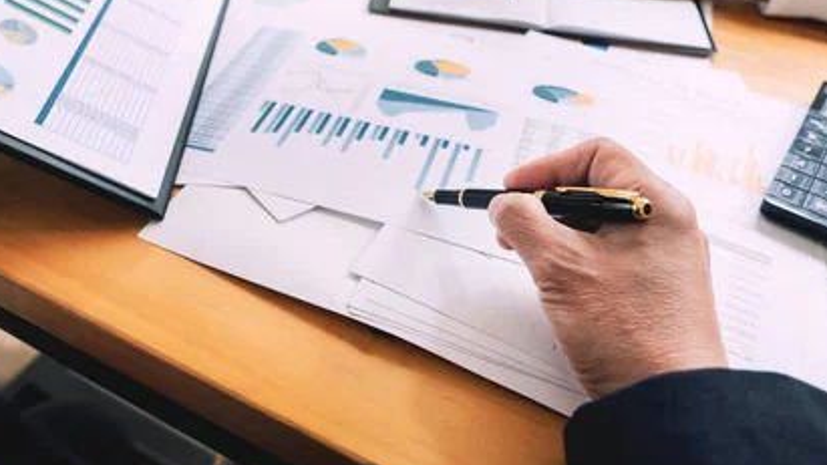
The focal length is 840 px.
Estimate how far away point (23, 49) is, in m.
0.53
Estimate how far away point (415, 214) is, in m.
0.52
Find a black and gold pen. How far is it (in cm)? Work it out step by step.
Position in the image: (560, 202)
Edge pixels: (423, 194), (652, 208)
Size in pixels = √((652 − 423)² + (208 − 194)²) = 229 px
Physical size ≈ 12.7 cm
Depth = focal length × physical size / size in pixels = 840 × 12.7 / 229 = 46.6 cm
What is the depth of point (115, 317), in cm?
46.5
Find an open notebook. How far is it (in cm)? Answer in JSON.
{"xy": [544, 7], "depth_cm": 75.8}
